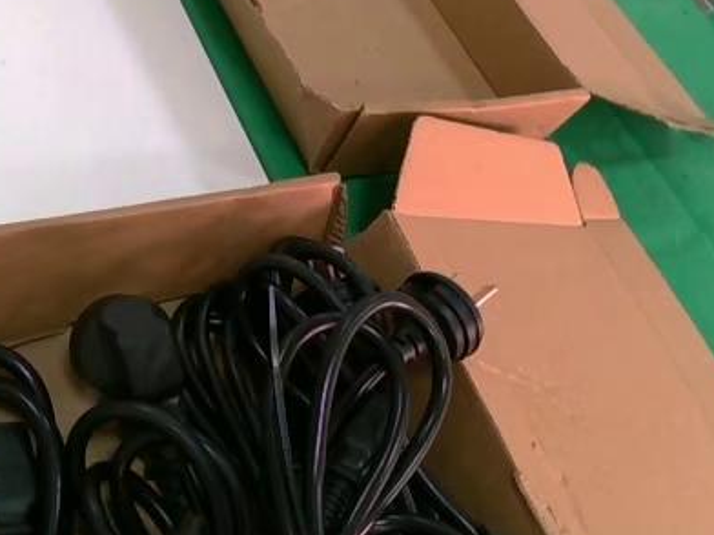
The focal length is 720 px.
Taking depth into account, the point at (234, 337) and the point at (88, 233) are 7.1 cm apart.
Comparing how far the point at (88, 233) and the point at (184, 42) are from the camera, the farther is the point at (184, 42).
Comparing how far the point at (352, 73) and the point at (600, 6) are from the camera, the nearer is the point at (352, 73).
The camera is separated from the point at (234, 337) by 27.8 cm.
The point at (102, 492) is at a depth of 23.4 cm.
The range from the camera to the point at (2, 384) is 23.0 cm.
